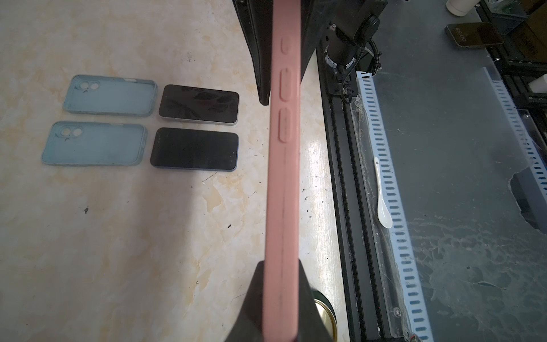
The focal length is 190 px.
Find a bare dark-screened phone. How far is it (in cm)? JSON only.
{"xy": [199, 103], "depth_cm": 37.9}
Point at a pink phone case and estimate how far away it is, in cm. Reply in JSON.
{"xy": [283, 177], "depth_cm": 6.3}
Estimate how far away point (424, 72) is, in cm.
48.7
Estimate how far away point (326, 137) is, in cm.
40.4
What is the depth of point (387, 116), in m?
0.43
